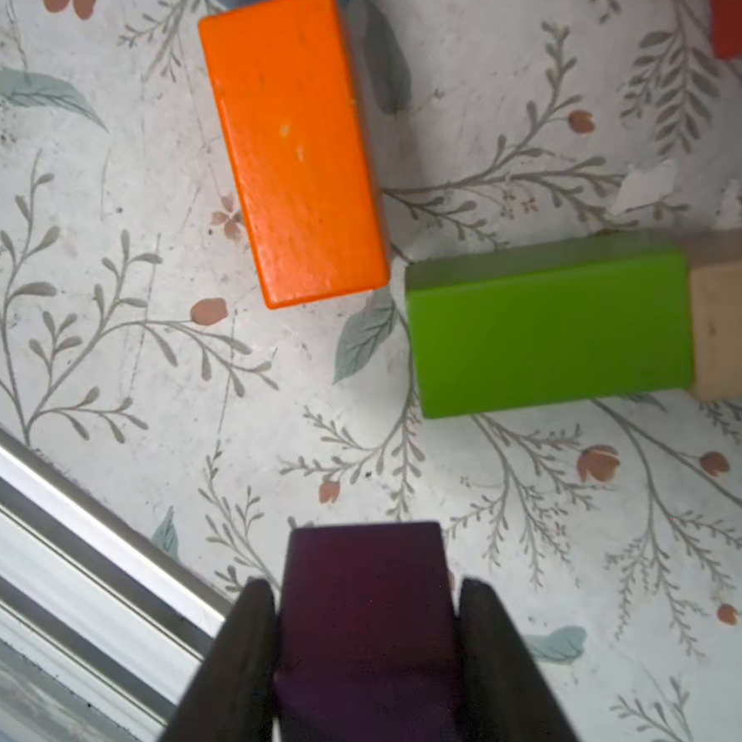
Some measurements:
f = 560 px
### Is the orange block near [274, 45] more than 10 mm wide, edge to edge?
yes

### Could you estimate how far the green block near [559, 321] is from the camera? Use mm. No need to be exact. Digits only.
125

